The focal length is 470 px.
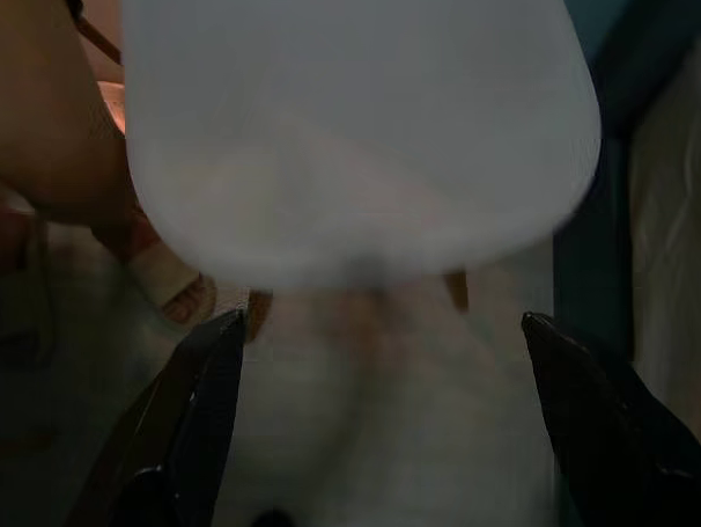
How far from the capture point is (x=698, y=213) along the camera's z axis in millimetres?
466

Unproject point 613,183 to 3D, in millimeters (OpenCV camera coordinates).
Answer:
(373, -113, 671)

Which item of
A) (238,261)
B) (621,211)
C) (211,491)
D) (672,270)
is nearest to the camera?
(211,491)

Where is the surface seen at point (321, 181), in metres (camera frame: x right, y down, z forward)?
(-0.025, -0.068, 0.393)

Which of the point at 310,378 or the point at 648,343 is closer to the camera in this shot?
the point at 648,343

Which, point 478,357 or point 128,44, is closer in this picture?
point 128,44

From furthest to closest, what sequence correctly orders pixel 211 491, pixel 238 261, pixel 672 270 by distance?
1. pixel 672 270
2. pixel 238 261
3. pixel 211 491

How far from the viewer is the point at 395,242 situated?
0.375 metres

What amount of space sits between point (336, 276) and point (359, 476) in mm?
503

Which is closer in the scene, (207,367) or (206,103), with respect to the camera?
(207,367)

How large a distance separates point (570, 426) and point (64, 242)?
932 mm

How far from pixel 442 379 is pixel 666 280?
378 millimetres

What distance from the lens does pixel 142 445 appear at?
0.222ft

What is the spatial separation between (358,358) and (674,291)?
46.8 cm

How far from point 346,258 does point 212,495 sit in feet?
0.956

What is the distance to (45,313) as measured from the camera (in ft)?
2.696

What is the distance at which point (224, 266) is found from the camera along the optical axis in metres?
0.365

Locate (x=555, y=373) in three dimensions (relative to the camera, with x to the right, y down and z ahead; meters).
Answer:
(0.041, 0.022, 0.095)

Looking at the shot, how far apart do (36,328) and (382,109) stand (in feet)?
2.431

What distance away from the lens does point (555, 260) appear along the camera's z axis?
826 mm

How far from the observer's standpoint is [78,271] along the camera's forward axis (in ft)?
2.734

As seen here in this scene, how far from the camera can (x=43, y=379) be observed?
805 mm

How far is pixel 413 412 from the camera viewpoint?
2.536 feet
